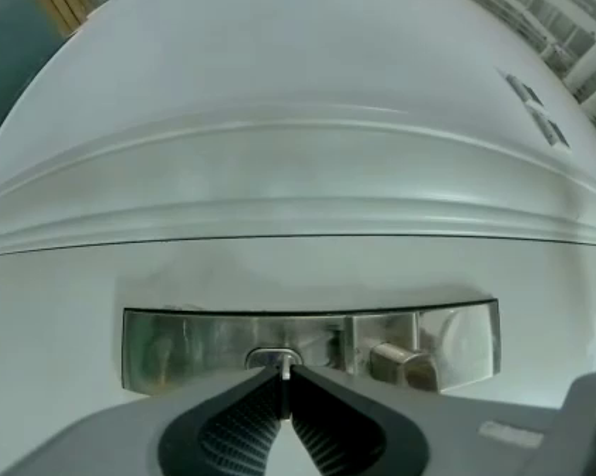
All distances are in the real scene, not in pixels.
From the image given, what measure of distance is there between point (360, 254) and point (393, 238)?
32mm

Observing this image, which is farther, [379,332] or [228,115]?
[228,115]

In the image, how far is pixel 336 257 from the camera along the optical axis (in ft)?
0.522

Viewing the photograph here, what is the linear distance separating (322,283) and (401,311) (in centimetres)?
6.3

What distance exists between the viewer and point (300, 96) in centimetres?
20.2

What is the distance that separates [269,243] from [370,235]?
0.079m

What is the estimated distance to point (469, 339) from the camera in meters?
0.143

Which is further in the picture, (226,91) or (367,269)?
(226,91)

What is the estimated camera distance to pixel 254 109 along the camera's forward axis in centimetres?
17.6

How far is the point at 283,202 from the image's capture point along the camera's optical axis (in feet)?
0.532

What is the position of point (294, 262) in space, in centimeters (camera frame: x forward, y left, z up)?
(15.7, 0.2, -1.8)

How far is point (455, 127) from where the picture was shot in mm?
184

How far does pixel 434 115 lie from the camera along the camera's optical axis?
208 millimetres

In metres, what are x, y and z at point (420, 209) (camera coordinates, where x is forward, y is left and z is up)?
(0.169, -0.102, 0.025)

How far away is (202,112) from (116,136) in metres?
0.104

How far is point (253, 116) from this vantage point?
172 millimetres
